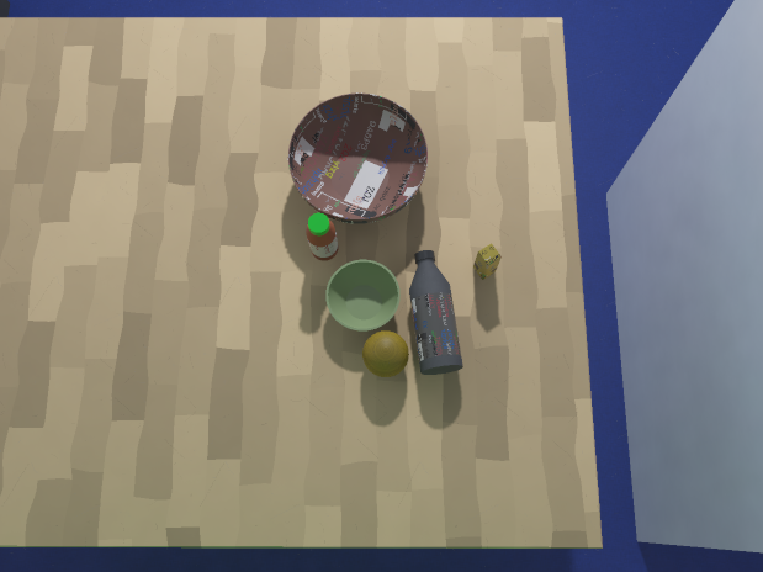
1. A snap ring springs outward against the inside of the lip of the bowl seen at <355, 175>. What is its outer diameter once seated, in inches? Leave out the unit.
8.1
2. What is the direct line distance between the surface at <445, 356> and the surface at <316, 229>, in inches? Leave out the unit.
10.0
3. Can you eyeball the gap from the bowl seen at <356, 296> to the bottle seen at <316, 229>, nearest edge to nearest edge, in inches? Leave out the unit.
1.3
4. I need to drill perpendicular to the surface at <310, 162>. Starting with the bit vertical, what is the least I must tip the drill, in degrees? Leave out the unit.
40
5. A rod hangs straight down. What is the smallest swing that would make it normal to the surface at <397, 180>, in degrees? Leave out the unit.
30
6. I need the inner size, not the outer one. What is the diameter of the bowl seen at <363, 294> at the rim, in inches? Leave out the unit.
4.0
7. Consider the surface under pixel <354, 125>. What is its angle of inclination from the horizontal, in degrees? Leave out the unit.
40
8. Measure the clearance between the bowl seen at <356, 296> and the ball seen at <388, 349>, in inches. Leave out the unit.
0.2
